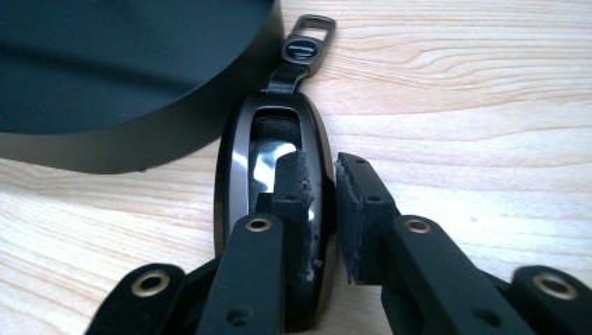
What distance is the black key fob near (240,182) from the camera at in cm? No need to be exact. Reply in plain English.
The camera is 9 cm from the black key fob near (240,182).
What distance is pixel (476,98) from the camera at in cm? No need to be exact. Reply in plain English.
13 cm from the camera.
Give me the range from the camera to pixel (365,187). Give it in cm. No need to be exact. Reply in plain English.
8 cm.
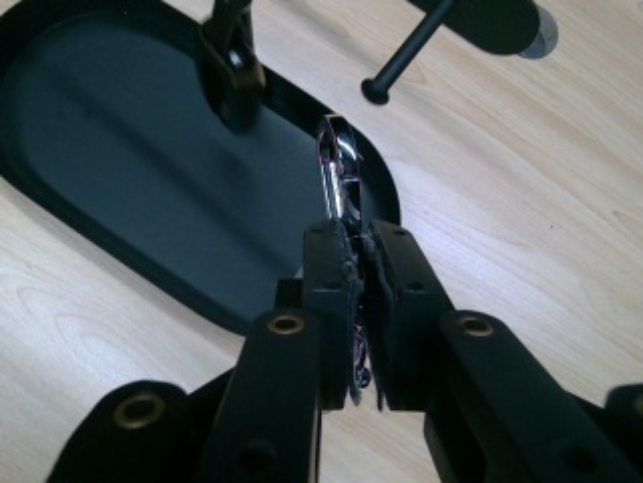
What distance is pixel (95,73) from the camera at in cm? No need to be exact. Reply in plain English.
The camera is 31 cm from pixel (95,73).
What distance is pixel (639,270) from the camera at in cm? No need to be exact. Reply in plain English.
32 cm from the camera.
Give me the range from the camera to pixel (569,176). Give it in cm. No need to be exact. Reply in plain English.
33 cm.
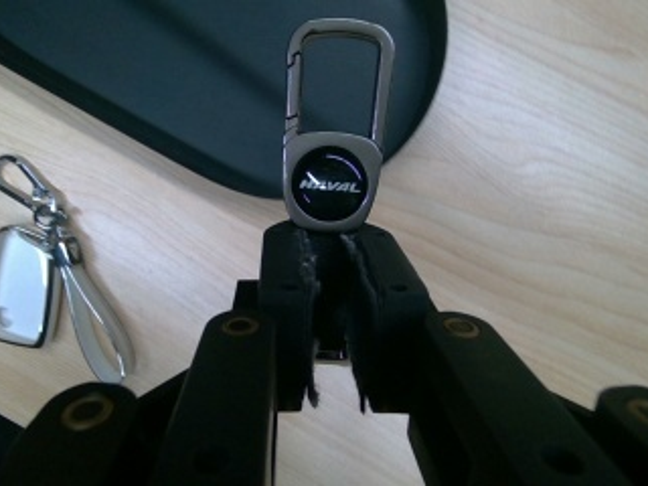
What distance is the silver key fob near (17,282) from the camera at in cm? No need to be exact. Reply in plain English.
The camera is 24 cm from the silver key fob near (17,282).
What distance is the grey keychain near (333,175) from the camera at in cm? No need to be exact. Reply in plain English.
8 cm from the camera.
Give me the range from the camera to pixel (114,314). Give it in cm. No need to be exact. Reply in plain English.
25 cm.
